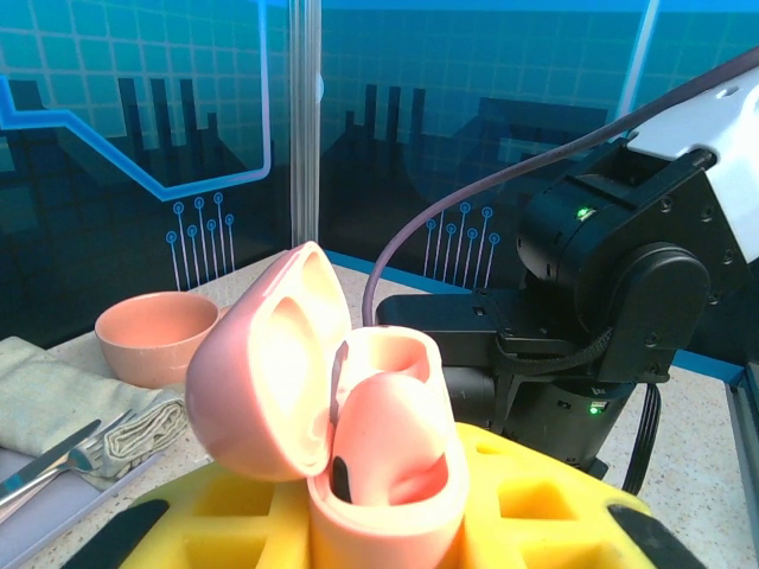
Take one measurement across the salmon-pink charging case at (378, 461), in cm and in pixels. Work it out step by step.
Actual size ≈ 4.1 cm
Endpoints: (236, 304), (457, 547)
Size in the image = √((457 − 236)² + (547 − 304)²) = 328 px
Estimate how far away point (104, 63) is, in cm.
52.5
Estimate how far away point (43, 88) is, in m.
0.48
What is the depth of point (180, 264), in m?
0.69
